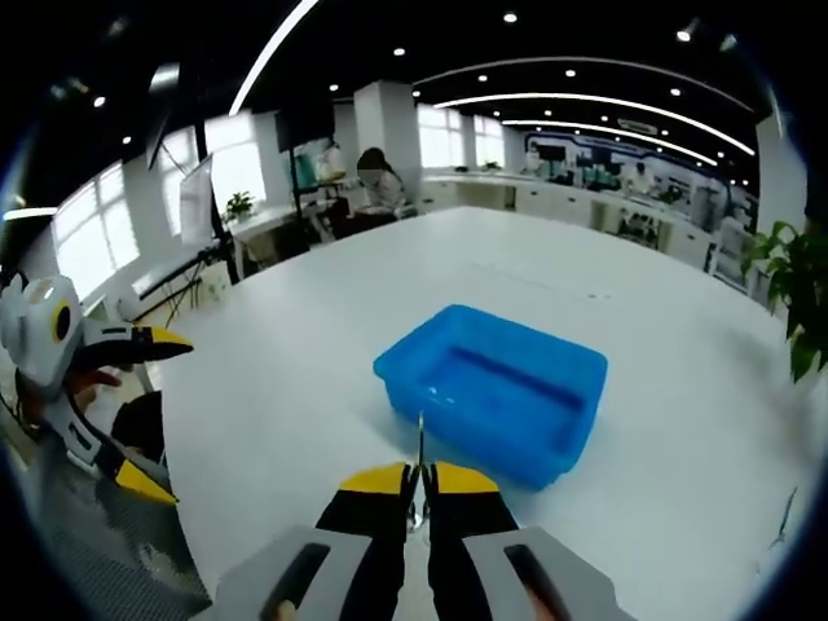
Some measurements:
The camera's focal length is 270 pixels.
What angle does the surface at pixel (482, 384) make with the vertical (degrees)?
89
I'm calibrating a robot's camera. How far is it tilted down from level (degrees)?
31
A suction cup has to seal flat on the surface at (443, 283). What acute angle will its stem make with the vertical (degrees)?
0
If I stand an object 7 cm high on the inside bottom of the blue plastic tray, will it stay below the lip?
Nope
